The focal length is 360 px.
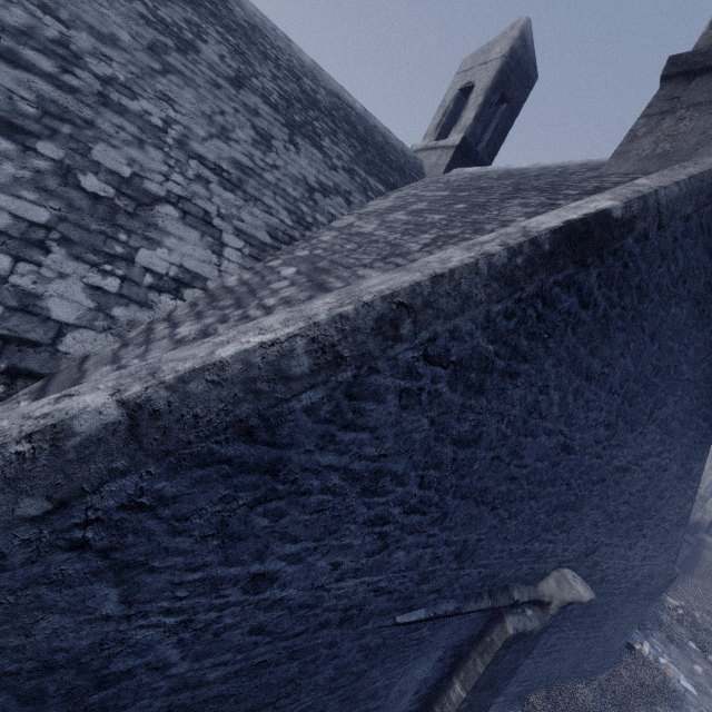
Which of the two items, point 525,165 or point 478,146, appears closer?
point 525,165

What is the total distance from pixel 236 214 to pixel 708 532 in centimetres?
2735

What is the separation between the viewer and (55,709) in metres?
1.88

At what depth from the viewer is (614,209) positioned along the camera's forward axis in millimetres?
2721

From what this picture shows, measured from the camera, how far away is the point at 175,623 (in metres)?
2.06

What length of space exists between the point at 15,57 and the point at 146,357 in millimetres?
3191

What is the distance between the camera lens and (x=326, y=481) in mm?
2209

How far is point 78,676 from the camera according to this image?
1870 millimetres

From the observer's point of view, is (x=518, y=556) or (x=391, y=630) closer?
(x=391, y=630)

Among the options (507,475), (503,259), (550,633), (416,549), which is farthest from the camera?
(550,633)

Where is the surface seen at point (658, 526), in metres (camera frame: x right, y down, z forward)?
(5.50, 3.11, 6.48)

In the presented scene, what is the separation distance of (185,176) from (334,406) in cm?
342

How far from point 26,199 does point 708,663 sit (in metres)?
20.8

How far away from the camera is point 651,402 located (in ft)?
15.1

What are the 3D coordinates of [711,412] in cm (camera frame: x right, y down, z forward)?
(554, 88, 555)

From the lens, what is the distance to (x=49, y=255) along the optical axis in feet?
9.05

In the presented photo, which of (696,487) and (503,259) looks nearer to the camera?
(503,259)

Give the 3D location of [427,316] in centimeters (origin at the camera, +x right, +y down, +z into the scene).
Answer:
(42, -23, 210)

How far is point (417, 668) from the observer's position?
444 cm

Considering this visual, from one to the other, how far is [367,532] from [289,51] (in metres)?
8.17

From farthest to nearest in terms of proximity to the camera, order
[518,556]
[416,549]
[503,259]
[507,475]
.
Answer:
[518,556] → [507,475] → [416,549] → [503,259]

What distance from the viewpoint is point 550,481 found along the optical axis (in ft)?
13.4

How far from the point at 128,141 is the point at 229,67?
8.64ft
